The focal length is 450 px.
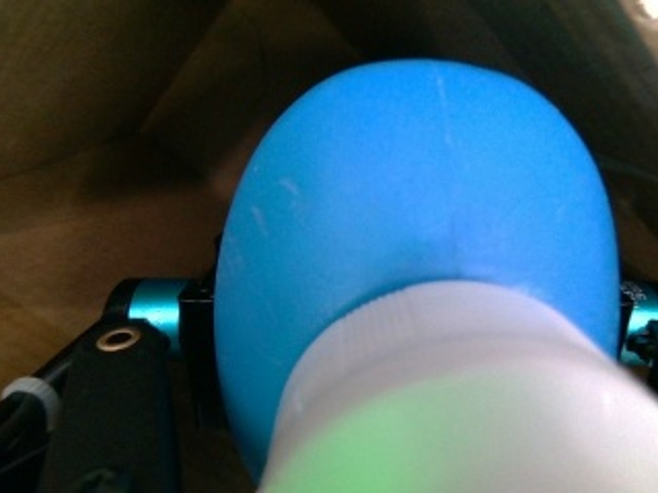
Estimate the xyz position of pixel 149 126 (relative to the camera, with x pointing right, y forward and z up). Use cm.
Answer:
(-7.5, 18.8, 5.0)

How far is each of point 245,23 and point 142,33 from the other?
79 millimetres

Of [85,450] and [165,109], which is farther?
[165,109]

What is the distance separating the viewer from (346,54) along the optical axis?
18.9 centimetres

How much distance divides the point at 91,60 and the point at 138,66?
36mm

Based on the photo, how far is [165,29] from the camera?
0.13 m

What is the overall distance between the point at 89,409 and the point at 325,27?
0.17 m

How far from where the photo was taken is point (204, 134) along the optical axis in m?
0.20

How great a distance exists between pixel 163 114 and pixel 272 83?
4.8 centimetres

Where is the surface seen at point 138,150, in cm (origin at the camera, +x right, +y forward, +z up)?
(-7.2, 17.1, 3.6)

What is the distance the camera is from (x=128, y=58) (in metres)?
0.12

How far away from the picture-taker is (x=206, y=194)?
194mm

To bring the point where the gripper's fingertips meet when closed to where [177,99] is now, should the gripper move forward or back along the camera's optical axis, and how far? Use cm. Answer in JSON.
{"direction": "forward", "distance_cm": 7.9}

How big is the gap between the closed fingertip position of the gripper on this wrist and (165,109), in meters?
0.13

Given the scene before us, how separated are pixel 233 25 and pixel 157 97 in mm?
44

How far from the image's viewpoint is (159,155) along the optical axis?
0.18m

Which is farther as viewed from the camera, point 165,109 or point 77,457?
point 165,109

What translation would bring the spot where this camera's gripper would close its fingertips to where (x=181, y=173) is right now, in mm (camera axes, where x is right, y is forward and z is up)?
(-75, 76, 38)

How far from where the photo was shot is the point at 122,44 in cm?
11.0

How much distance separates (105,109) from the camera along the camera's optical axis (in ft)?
0.42

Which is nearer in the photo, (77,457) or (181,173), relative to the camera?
(77,457)

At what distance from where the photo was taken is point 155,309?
85 millimetres

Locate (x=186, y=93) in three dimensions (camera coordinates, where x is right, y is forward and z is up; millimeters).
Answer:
(-61, 192, 65)

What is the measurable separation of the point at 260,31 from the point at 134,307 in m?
0.14

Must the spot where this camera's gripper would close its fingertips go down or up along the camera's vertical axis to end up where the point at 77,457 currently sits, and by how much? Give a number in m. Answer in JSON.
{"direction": "down", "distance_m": 0.019}
